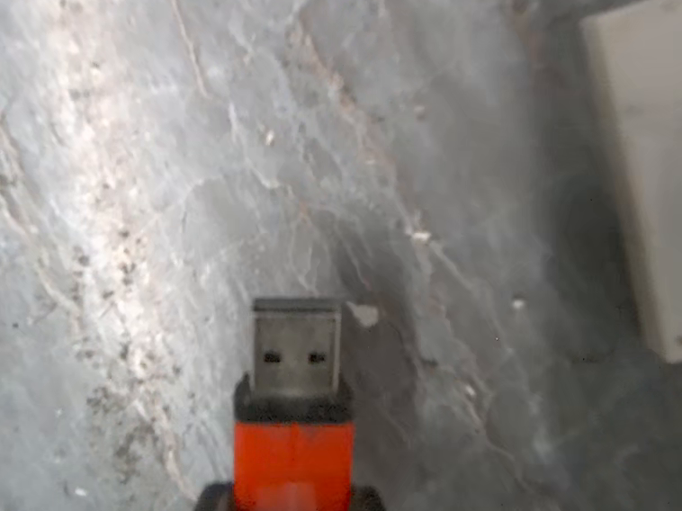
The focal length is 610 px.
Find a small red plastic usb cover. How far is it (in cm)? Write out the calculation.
Position in the image: (294, 398)
Edge pixels: (234, 468), (350, 469)
Size in the image = √((350 - 234)² + (469 - 468)²) = 116 px
Actual size ≈ 1.7 cm
Depth = focal length × actual size / size in the image = 610 × 1.7 / 116 = 8.9 cm
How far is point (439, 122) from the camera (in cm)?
10.6
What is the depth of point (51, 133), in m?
0.11
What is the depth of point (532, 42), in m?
0.10
